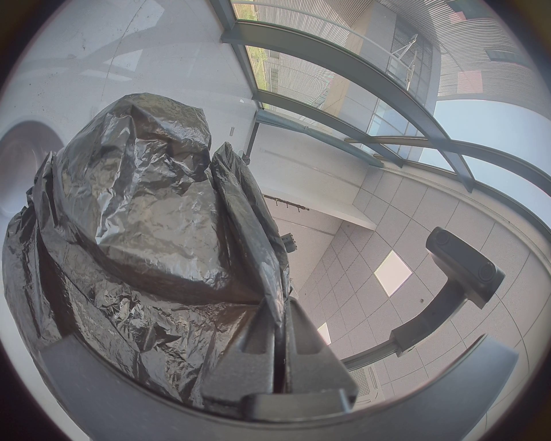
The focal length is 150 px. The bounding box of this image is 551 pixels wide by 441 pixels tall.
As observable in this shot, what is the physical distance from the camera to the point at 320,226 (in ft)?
14.258

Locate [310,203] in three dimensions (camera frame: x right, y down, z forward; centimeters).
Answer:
(68.5, -34.1, 287.0)

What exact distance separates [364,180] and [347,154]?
904 millimetres

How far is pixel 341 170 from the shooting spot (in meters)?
3.418

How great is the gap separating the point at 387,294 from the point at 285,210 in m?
3.041

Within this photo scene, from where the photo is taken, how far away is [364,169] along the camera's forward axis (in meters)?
3.428

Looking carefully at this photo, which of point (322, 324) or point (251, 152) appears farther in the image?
point (322, 324)

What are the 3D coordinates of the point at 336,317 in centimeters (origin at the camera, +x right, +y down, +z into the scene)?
(162.0, 253.6, 335.9)

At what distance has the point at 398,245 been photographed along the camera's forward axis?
2.337 meters

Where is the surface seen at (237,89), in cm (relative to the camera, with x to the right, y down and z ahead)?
(-39.4, -137.3, 122.0)

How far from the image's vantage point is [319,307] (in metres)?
4.182

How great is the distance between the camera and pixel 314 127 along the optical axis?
8.842ft

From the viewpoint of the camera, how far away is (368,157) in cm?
298.8

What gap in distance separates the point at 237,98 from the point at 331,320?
501.0 centimetres

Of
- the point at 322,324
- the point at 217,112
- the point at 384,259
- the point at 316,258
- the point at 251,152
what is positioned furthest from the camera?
the point at 316,258

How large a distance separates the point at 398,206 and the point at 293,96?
9.089 ft

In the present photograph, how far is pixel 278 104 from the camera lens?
186.0 centimetres

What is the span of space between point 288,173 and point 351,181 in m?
1.702

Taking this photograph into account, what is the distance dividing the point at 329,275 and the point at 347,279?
2.542 feet

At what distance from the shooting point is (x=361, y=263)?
10.460 feet

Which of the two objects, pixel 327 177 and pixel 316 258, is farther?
pixel 316 258

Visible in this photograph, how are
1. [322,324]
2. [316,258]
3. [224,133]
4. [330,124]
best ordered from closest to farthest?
[224,133] < [330,124] < [322,324] < [316,258]

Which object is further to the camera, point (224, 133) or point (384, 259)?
point (384, 259)
